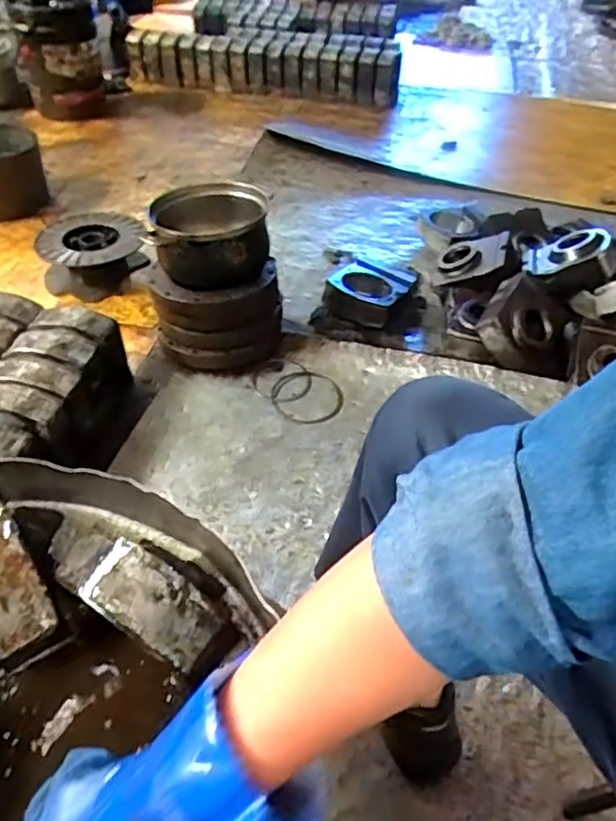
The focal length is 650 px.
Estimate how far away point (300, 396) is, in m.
1.28
